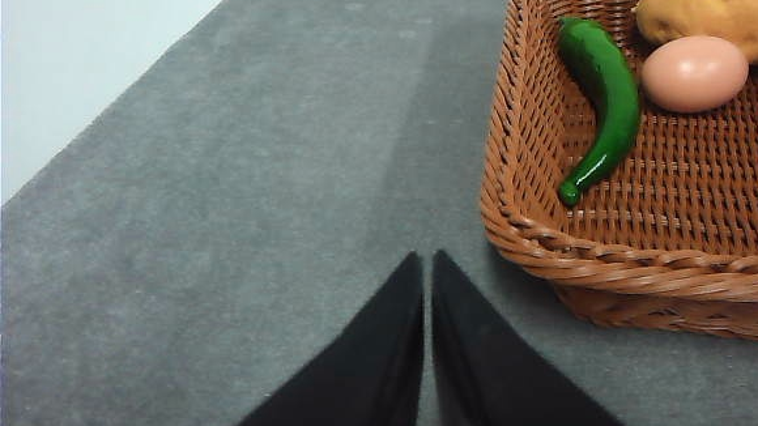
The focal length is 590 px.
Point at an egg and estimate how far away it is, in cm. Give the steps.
Pixel: (693, 73)
Opposite edges: (694, 35), (694, 111)
Span in pixels = 111 - 35 = 76 px
Real span ≈ 4.3 cm
Distance from the camera = focal length · real span / span in pixels = 590 · 4.3 / 76 = 33.4 cm
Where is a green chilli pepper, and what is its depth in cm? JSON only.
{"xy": [596, 63], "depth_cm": 34.9}
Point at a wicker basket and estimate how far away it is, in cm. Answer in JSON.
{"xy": [707, 235], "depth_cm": 27.1}
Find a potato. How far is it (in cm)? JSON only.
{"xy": [733, 1], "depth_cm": 35.2}
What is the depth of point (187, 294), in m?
0.272
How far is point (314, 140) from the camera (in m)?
0.369
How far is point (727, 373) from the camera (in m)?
0.225
